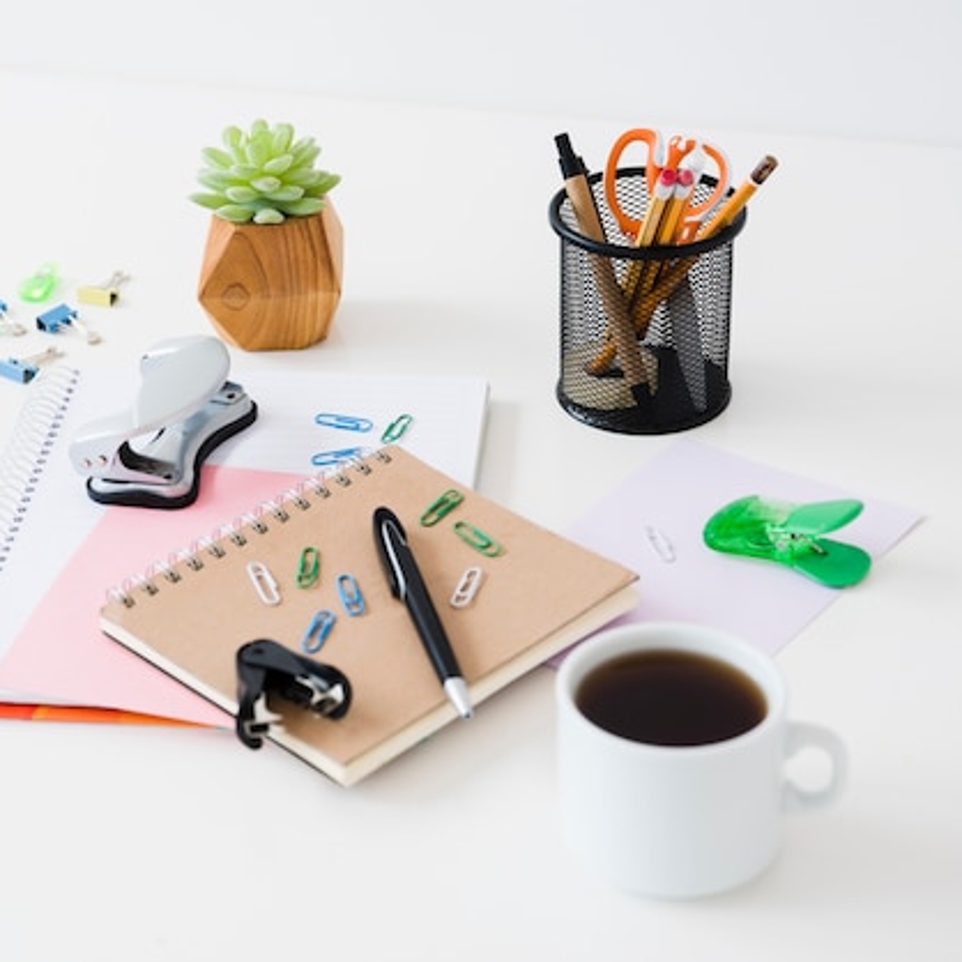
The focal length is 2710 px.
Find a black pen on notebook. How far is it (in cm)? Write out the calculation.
Position in the image: (420, 606)
Endpoints: (376, 509), (468, 716)
Span in pixels = sqrt((468 - 376)**2 + (716 - 509)**2) = 227 px
Actual span ~ 9.9 cm
Depth = focal length * actual span / span in pixels = 2710 * 9.9 / 227 = 118.2 cm
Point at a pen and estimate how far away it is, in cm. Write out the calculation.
Position in the image: (604, 272)
Endpoints: (562, 134), (645, 406)
Span in pixels = sqrt((645 - 562)**2 + (406 - 134)**2) = 284 px
Actual span ~ 13.9 cm
Depth = focal length * actual span / span in pixels = 2710 * 13.9 / 284 = 132.6 cm
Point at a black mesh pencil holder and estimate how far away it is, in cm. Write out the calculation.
Position in the image: (654, 316)
Endpoints: (627, 169), (657, 433)
Span in pixels = sqrt((657 - 627)**2 + (433 - 169)**2) = 266 px
Actual span ~ 13.2 cm
Depth = focal length * actual span / span in pixels = 2710 * 13.2 / 266 = 134.5 cm
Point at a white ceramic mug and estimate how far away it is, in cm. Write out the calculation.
Position in the image: (682, 783)
Endpoints: (560, 762), (838, 792)
Span in pixels = sqrt((838 - 560)**2 + (792 - 762)**2) = 280 px
Actual span ~ 10.9 cm
Depth = focal length * actual span / span in pixels = 2710 * 10.9 / 280 = 105.5 cm
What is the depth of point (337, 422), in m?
1.361
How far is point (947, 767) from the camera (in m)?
1.117
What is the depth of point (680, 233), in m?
1.310
